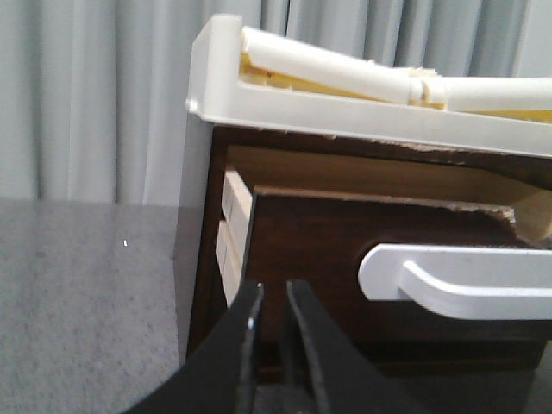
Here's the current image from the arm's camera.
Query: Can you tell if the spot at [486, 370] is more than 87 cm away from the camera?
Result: no
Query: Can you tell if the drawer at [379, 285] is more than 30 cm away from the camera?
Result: no
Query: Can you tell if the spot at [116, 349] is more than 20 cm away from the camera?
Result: yes
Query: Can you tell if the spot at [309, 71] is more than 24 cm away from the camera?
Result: yes
